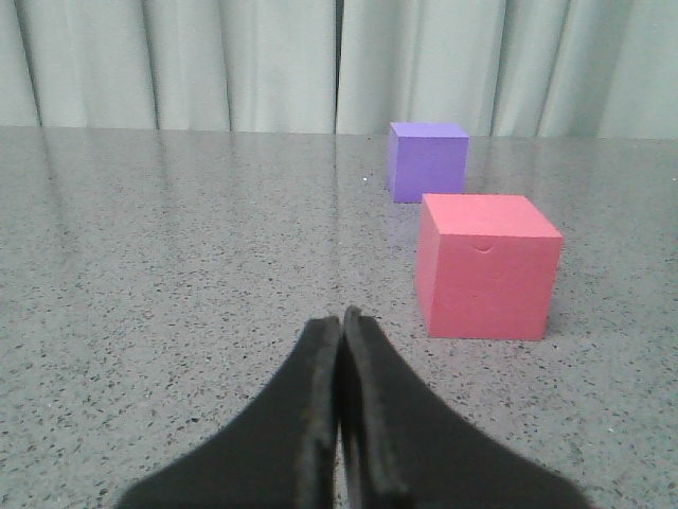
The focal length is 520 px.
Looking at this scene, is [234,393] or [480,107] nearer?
[234,393]

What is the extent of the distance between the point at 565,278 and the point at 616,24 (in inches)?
19.10

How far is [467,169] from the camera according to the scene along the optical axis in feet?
1.859

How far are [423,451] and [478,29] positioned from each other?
0.672m

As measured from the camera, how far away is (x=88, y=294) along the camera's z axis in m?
0.307

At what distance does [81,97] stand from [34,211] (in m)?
0.314

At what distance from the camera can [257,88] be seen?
687 mm

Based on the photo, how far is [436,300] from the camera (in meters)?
0.264

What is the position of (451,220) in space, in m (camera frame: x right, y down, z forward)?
(0.057, -0.006, 0.266)

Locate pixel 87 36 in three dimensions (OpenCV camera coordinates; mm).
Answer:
(-312, -240, 647)

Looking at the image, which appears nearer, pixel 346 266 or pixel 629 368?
pixel 629 368

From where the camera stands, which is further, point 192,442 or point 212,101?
point 212,101

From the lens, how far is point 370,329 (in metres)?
0.110

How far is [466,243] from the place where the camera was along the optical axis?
9.88 inches

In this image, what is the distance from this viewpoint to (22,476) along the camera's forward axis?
189 mm

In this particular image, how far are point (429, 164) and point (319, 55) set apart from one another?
29.4 centimetres

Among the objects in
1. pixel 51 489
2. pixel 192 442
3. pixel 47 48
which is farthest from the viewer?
pixel 47 48

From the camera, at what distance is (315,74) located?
67.7 centimetres

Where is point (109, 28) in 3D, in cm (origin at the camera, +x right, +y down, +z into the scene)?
(-28.3, -24.9, 64.5)

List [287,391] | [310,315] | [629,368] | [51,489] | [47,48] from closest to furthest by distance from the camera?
[287,391], [51,489], [629,368], [310,315], [47,48]

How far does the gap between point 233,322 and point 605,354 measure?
192 millimetres

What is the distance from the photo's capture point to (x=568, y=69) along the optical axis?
681 mm

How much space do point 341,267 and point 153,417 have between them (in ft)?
0.518
